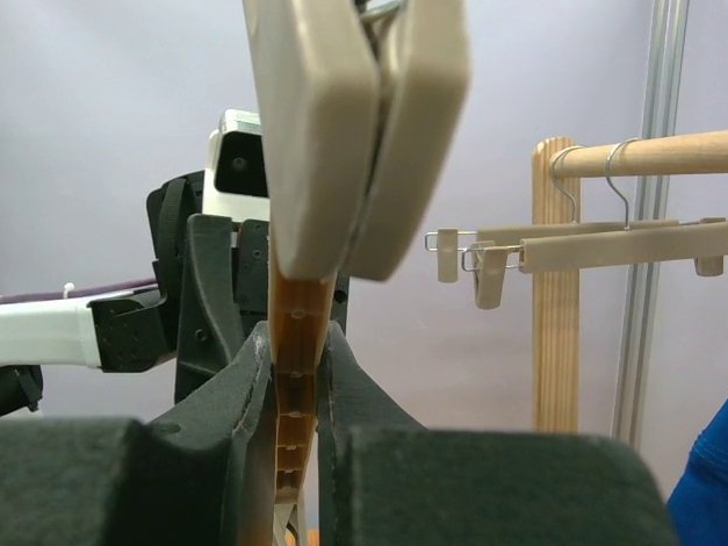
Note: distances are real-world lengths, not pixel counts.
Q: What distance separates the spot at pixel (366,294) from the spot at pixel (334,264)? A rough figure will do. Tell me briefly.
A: approx 700 mm
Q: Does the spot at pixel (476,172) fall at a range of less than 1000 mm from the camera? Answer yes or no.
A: Yes.
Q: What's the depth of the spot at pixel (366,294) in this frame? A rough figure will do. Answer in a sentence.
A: Its depth is about 770 mm.
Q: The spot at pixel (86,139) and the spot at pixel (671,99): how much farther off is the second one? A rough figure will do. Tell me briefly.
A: 131 mm, approximately.
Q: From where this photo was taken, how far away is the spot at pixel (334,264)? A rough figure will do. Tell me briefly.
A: Depth: 71 mm.
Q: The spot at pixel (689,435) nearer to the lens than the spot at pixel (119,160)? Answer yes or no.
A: No.
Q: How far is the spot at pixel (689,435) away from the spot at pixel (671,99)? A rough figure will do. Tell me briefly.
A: approx 502 mm
